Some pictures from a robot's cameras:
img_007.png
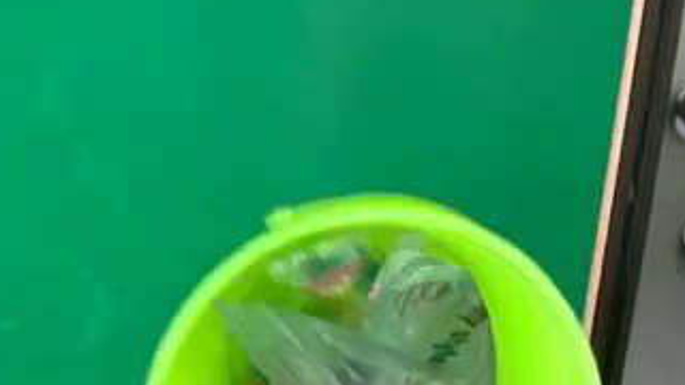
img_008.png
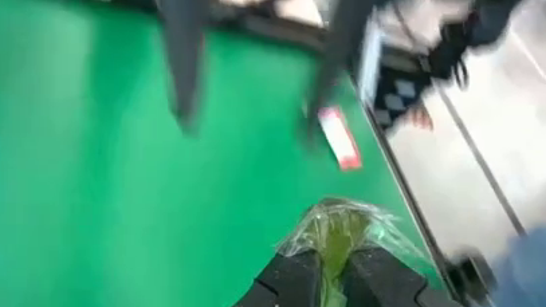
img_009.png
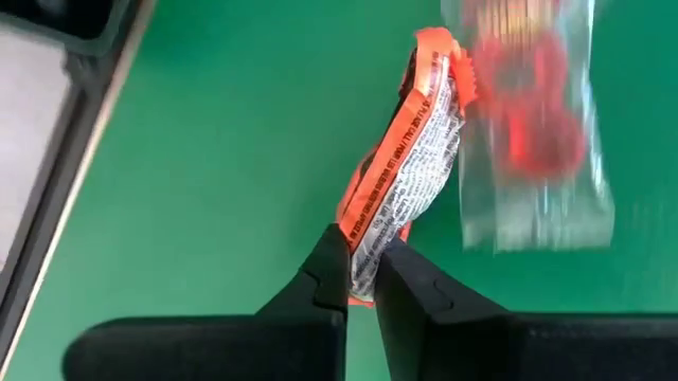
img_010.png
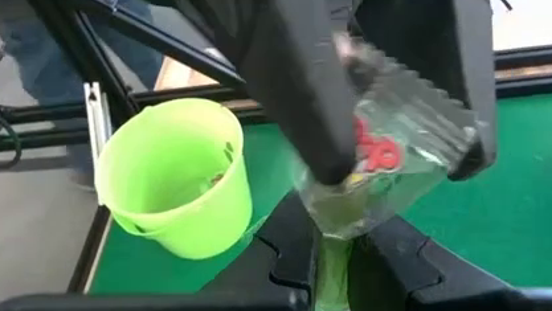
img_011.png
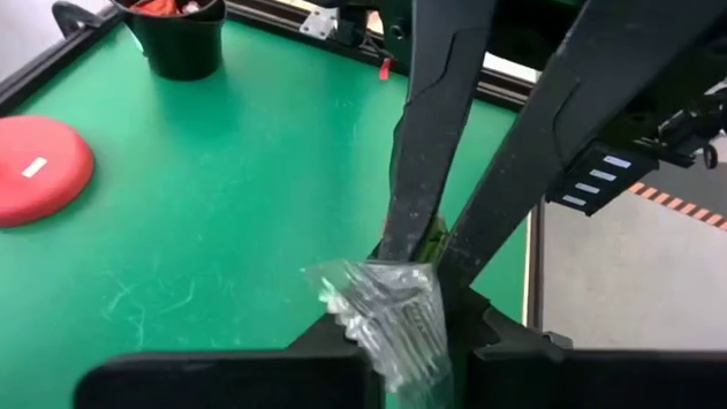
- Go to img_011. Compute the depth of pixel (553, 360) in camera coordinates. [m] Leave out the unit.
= 0.037
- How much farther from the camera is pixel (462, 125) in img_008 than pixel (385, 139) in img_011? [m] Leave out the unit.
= 2.036
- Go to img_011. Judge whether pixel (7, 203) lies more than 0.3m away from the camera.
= yes
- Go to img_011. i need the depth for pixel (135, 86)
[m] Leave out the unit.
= 0.551
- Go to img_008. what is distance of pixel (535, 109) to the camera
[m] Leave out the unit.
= 3.248
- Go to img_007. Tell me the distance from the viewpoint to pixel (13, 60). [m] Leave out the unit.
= 0.307
